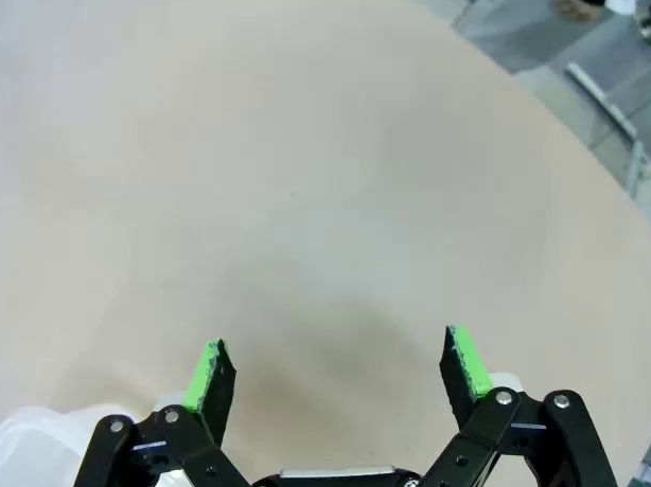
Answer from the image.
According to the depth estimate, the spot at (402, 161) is 0.264 m from the camera.
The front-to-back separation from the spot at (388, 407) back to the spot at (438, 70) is 0.038 m.
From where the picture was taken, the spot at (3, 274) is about 0.214 m away.
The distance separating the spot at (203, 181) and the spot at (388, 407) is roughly 0.196 m.
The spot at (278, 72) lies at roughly 0.261 m from the camera.
